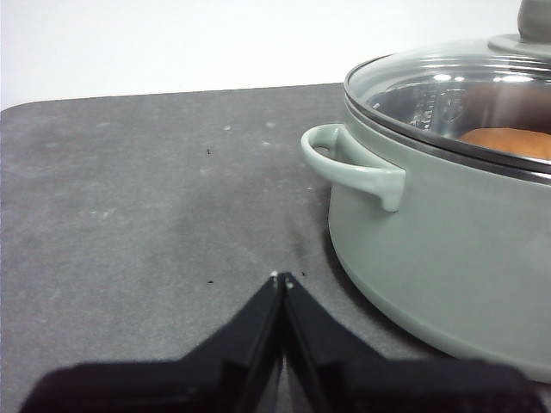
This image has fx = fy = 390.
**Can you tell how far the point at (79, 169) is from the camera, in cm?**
Depth: 46.6cm.

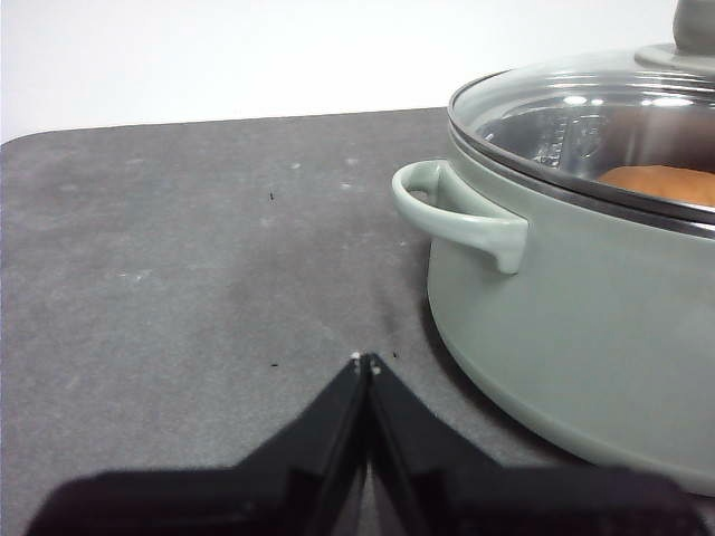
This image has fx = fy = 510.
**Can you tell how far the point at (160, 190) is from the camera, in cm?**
Depth: 52.3cm.

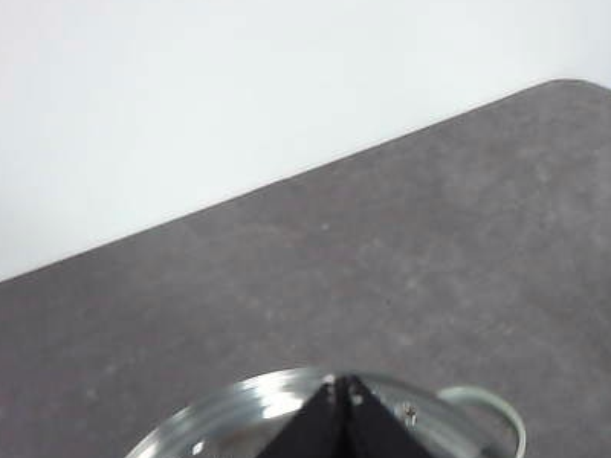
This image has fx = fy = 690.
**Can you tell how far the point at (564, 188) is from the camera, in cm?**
Depth: 85.9cm.

